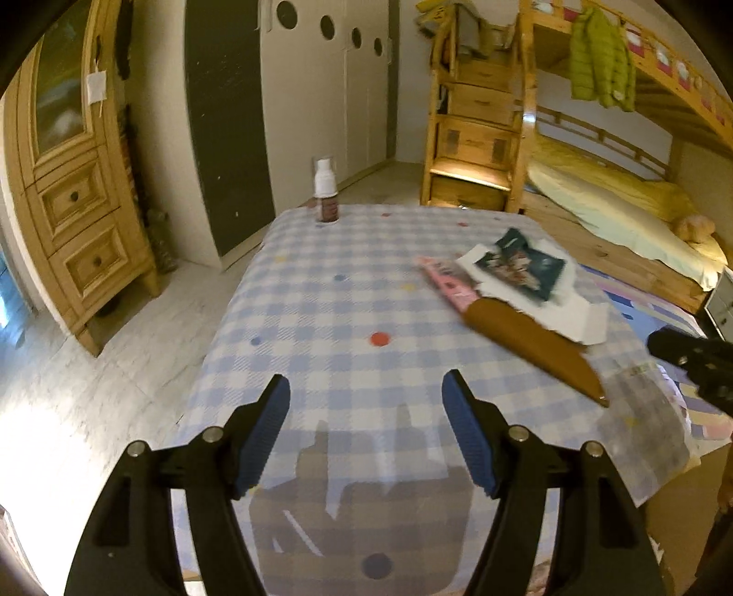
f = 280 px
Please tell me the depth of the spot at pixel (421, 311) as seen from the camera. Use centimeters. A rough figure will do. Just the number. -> 24
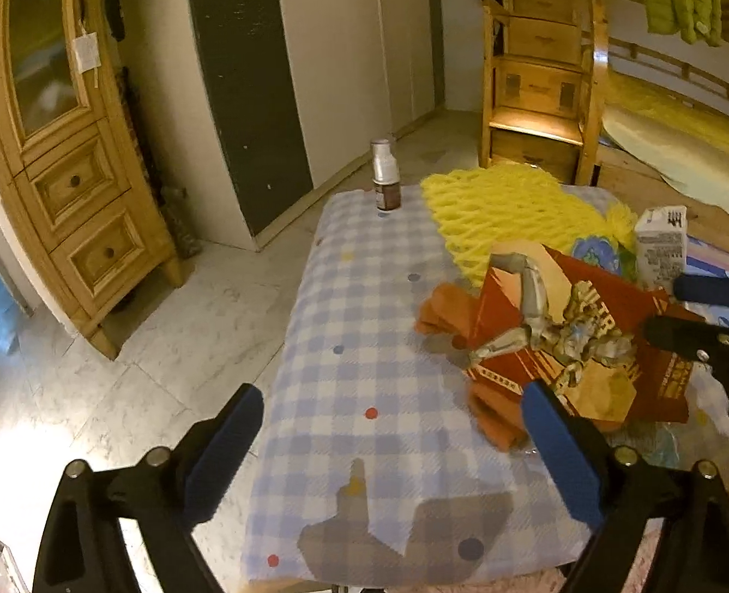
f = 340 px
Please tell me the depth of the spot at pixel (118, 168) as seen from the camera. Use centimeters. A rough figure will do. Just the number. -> 73
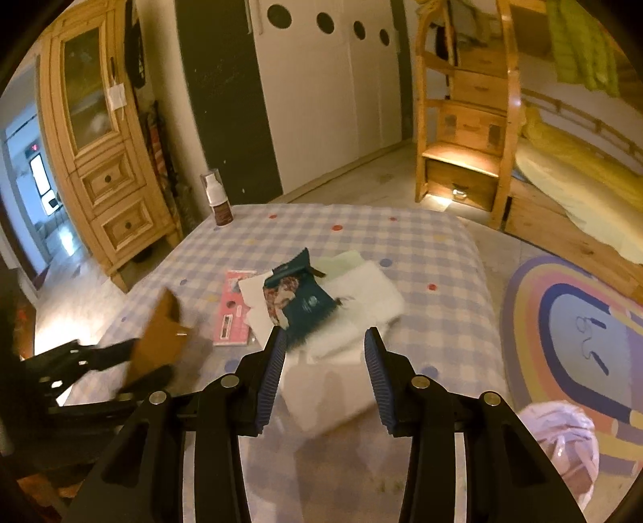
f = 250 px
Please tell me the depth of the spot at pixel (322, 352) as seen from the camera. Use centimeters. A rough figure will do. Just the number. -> 17
